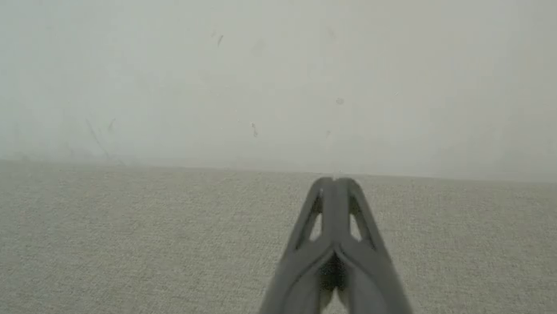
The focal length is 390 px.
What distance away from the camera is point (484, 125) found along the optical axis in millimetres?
488

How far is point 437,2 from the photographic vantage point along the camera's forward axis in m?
0.437

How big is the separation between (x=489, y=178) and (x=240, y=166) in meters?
0.363

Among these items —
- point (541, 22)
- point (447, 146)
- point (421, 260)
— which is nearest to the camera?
point (421, 260)

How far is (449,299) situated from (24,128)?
693 mm

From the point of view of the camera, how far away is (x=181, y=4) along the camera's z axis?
52.4cm

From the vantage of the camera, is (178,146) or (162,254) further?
(178,146)

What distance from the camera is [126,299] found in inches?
11.33

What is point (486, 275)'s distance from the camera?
10.55 inches

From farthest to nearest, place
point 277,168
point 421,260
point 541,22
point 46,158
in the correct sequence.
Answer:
point 46,158 > point 277,168 > point 541,22 > point 421,260

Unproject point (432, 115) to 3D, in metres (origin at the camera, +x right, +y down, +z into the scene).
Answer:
(0.204, -0.054, 0.500)

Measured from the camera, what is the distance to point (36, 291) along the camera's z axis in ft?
0.994

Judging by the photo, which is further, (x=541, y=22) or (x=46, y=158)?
(x=46, y=158)

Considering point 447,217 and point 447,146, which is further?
point 447,146

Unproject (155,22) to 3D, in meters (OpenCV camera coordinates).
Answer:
(-0.162, -0.179, 0.544)

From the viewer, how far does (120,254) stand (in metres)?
0.331

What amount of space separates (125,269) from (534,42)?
1.588 ft

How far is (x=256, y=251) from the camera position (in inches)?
12.49

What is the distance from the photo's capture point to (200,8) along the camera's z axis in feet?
1.700

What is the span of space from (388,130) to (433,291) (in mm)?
298

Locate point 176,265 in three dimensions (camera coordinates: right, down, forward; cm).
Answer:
(-7.5, 8.0, 31.2)

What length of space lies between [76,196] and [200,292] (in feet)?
0.678

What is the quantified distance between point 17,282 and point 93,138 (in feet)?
1.259
